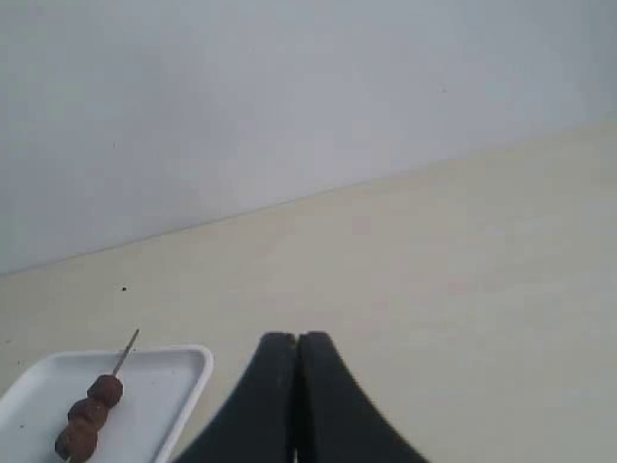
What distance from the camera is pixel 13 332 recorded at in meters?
0.613

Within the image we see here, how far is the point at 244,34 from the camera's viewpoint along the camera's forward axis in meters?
0.600

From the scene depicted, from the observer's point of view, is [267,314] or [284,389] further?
[267,314]

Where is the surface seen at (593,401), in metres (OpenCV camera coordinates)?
(0.160, 0.095, 0.341)

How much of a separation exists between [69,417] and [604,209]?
44.7 cm

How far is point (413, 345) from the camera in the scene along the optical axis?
0.418 m

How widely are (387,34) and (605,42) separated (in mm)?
217

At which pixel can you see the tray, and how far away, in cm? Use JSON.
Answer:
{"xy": [152, 414], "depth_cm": 43.4}

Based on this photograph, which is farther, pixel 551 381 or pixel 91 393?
pixel 91 393

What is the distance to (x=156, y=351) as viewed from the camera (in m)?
0.488

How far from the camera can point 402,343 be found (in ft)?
1.388

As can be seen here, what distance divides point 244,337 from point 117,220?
1.018 ft

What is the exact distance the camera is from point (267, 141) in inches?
25.89

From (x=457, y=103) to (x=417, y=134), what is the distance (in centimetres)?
5.3

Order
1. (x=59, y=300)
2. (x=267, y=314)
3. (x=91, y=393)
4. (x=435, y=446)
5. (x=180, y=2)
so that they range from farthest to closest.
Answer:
1. (x=59, y=300)
2. (x=180, y=2)
3. (x=267, y=314)
4. (x=91, y=393)
5. (x=435, y=446)

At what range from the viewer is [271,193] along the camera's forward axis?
27.17 inches

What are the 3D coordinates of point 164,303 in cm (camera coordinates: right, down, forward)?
(-14.0, 7.0, 57.1)

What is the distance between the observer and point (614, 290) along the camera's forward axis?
1.345 feet
